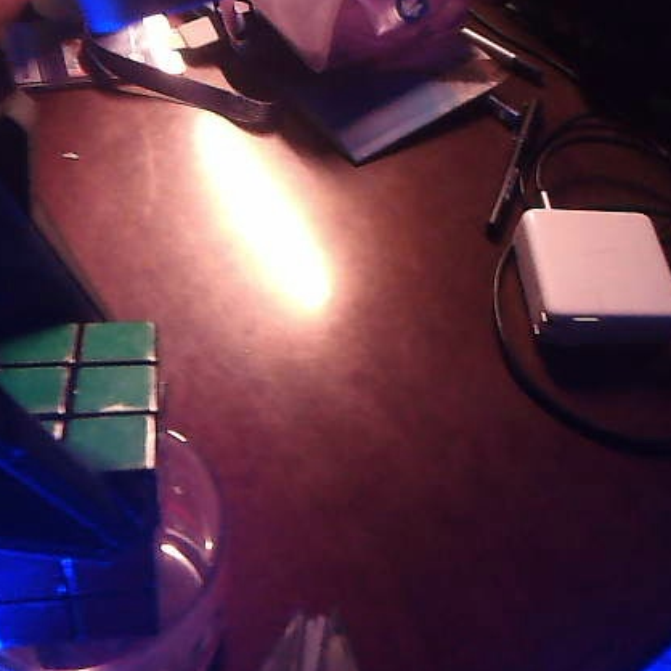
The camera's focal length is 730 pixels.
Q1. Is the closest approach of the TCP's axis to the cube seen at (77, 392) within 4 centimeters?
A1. no

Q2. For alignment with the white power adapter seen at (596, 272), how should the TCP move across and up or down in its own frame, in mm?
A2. right 120 millimeters, down 96 millimeters

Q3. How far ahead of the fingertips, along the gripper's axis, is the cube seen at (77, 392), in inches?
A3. 3.3 inches

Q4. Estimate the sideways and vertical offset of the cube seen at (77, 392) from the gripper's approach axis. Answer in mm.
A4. left 68 millimeters, down 24 millimeters

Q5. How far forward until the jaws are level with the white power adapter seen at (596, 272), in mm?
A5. 303 millimeters

